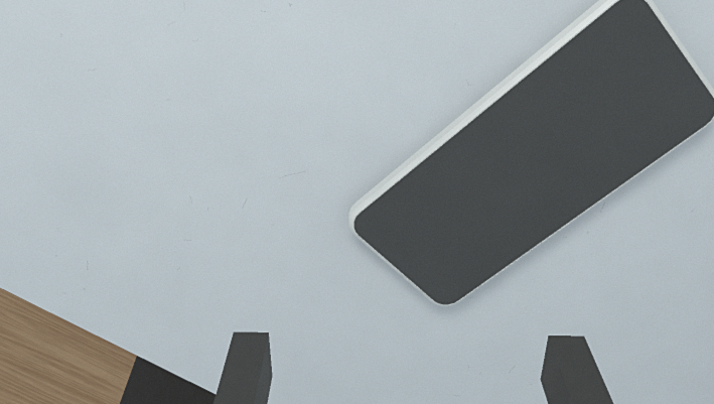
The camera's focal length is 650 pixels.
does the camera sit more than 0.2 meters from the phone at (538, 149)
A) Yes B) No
A)
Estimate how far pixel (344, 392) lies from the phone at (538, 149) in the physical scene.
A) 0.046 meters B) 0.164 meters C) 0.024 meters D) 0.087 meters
B)
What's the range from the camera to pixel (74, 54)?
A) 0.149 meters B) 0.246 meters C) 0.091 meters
B)
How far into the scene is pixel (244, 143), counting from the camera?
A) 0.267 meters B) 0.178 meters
A)
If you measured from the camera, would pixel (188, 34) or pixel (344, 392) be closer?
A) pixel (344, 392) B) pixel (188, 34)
B)
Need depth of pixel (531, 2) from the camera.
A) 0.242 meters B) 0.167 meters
A)
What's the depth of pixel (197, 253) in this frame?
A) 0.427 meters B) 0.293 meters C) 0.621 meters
B)
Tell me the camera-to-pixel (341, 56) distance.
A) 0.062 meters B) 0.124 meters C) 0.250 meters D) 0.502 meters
C)
